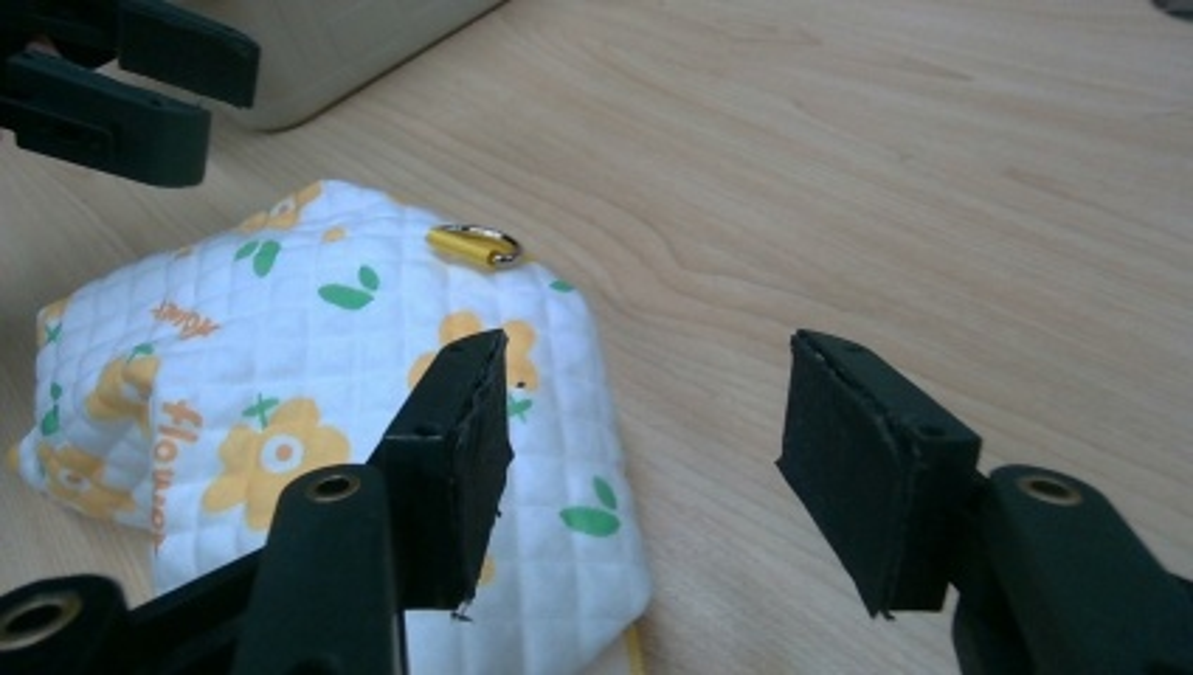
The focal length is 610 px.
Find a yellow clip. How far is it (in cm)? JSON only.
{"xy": [485, 246], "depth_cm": 15.5}
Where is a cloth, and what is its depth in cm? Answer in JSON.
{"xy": [234, 358], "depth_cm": 14.1}
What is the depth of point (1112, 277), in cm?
19.2
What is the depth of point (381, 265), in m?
0.154
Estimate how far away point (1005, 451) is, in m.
0.163
